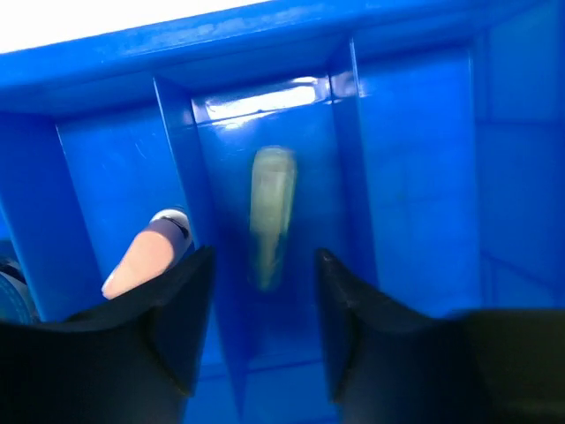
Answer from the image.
Input: When you look at this picture and think about how far things are from the camera, which would you say is nearer, the point at x=101, y=376 or the tray at pixel x=424, y=177?
Output: The point at x=101, y=376.
Input: What's the distance from my viewpoint to the point at x=387, y=271? Roughly is fine.
Output: 22 cm.
Input: Is it the point at x=61, y=52 or the point at x=389, y=140 that's closer to the camera?
Output: The point at x=61, y=52.
Input: Distance of the point at x=29, y=403 from the lens? Roughly is fine.
Output: 4 cm.
